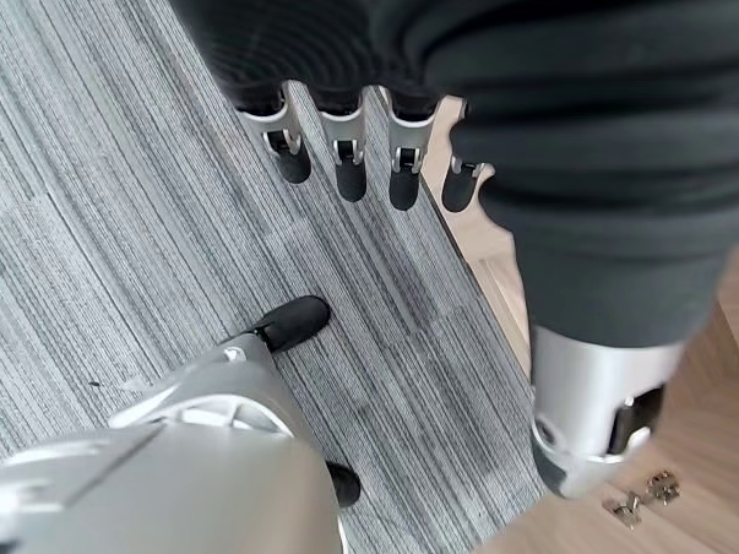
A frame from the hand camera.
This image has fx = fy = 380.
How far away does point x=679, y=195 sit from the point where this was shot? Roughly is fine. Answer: 5 centimeters.
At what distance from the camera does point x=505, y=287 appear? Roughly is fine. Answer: 59 centimeters.
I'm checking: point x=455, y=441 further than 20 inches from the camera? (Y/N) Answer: Y.
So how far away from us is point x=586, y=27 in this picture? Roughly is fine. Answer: 4 centimeters.
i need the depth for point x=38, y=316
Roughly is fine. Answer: 56 centimeters.
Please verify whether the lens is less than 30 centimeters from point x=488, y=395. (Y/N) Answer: N.
